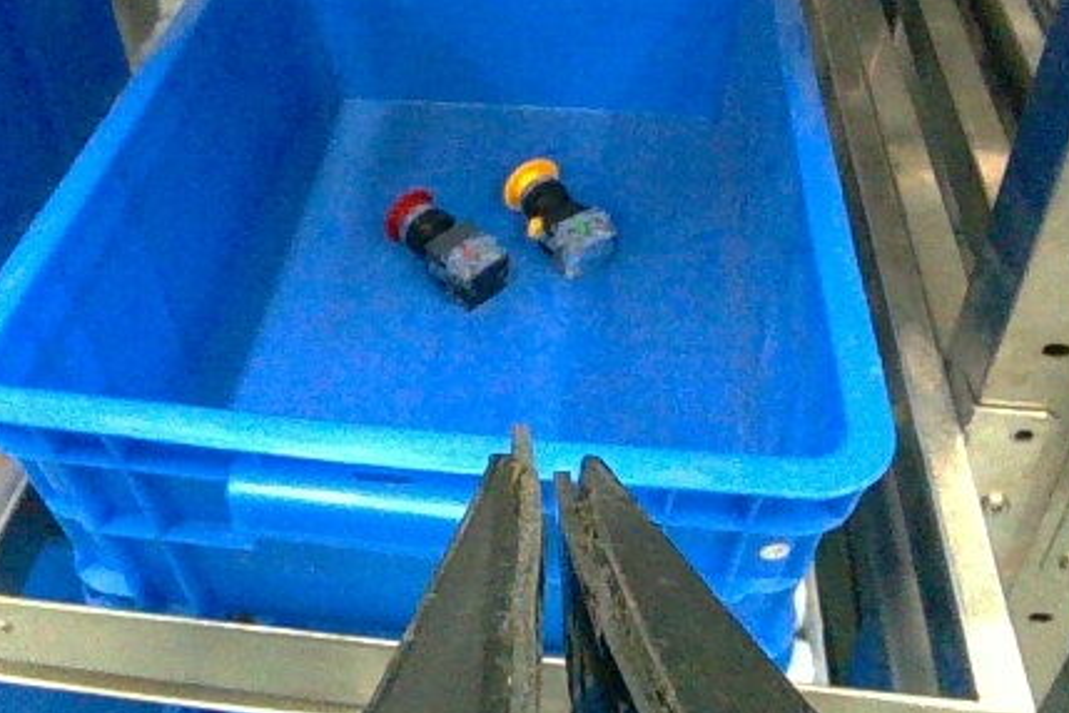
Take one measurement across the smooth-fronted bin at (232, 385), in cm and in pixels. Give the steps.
True span ≈ 32.5 cm
Opposite edges: (32, 232), (860, 284)
Apparent span = sqrt((860 - 32)^2 + (284 - 232)^2) = 830 px
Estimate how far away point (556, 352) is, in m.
0.56
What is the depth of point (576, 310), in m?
0.59
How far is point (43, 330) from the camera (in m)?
0.40
